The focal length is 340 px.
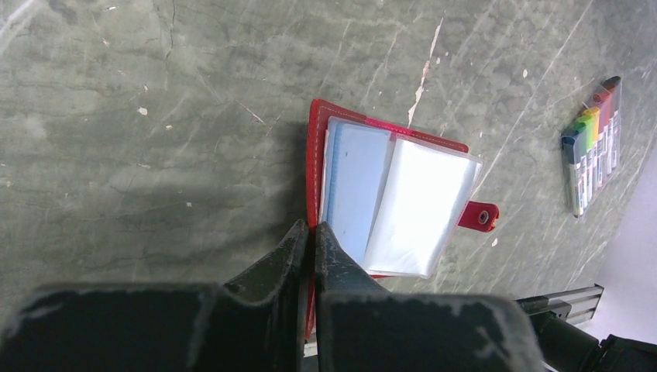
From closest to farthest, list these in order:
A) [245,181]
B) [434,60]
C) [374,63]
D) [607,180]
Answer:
[245,181] → [374,63] → [434,60] → [607,180]

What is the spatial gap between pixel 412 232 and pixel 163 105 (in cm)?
13.7

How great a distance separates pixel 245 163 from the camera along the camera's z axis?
6.42 inches

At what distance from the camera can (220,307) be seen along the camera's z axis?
0.037 metres

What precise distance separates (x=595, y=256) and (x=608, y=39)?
14.70 inches

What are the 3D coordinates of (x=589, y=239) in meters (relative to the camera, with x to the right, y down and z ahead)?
(0.401, 0.078, 0.506)

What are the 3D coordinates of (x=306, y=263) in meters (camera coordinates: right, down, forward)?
(-0.007, 0.026, 0.118)

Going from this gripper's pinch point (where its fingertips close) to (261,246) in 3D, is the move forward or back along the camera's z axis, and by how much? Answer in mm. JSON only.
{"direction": "forward", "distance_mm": 33}

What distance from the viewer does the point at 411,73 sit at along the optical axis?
0.206 metres

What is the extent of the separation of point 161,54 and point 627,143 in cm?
61.2

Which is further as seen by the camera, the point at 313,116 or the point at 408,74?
the point at 408,74

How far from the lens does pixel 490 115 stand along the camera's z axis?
0.267 m

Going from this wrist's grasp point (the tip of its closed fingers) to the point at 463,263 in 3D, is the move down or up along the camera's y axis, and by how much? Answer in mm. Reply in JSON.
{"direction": "down", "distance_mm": 52}

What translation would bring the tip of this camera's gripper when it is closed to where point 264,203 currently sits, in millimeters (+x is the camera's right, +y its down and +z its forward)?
(-27, -9, 26)

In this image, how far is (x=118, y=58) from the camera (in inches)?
4.85

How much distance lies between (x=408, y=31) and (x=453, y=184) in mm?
93

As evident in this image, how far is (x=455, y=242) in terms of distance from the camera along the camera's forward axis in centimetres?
29.1

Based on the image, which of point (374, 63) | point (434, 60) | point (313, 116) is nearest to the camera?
point (313, 116)

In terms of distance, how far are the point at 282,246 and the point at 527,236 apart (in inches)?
14.06

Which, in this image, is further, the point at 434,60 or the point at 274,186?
the point at 434,60

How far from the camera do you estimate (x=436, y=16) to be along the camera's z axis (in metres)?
0.205

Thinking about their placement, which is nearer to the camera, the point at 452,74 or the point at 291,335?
the point at 291,335

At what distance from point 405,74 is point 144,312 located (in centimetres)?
20.1

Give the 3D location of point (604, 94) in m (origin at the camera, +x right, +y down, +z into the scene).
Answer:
(0.287, -0.097, 0.342)

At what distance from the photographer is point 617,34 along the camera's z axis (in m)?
0.356

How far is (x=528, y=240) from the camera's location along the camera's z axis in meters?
0.377

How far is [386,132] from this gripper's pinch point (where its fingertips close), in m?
0.055
